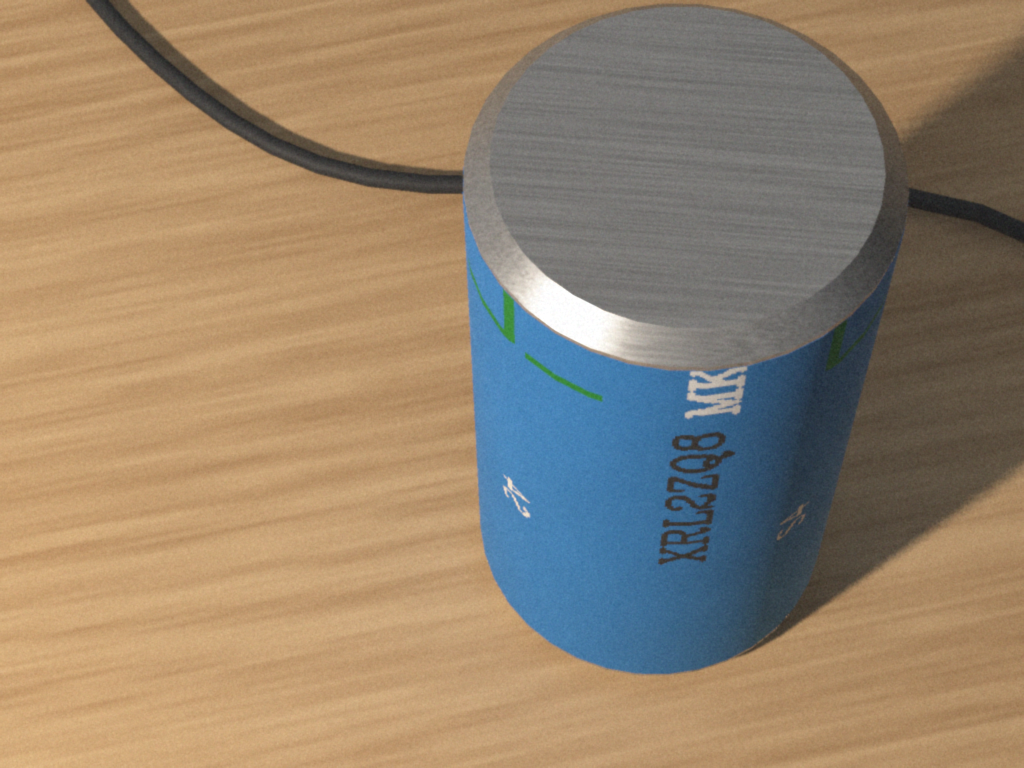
Input: Tell me how far into the scene the can @ (x=671, y=324) sits, measured from the camera. Report lengths in centimetres. No need to be exact.
Output: 30 centimetres
Input: Tell me how far into the scene point (x=968, y=493) sits, measured from the camera. Report lengths in centimetres. No need to be exact.
Output: 42 centimetres
Input: Tell me how far into the scene point (x=367, y=412) sits, measured from the camera. Report lengths in centimetres. No need to be exact.
Output: 43 centimetres
Input: Tell me how far into the scene point (x=367, y=496) sits, measured from the camera. Report lengths in centimetres. No need to be exact.
Output: 42 centimetres
Input: Tell me how far into the scene point (x=620, y=339) sits, measured from the camera. Report lengths in centimetres. No need to be exact.
Output: 30 centimetres
Input: Tell me how far into the scene point (x=545, y=279) sits, measured from the camera. Report lengths in centimetres. No need to be exact.
Output: 30 centimetres
Input: Where along the depth axis is point (x=781, y=295), counting from the camera (centimetres)? No need to be exact.
Output: 30 centimetres
